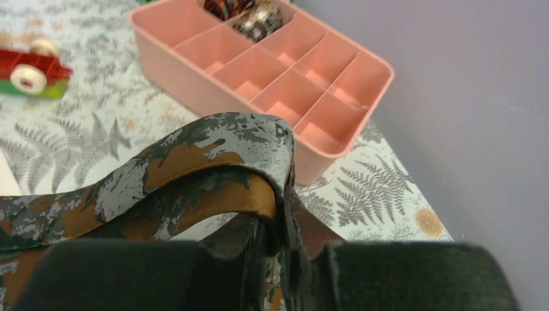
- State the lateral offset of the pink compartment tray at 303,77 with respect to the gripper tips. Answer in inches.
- right: 1.4 inches
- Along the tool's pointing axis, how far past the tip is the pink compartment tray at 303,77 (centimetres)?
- 23.9 centimetres
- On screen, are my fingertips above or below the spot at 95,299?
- above
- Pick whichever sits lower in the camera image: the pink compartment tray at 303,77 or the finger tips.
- the finger tips
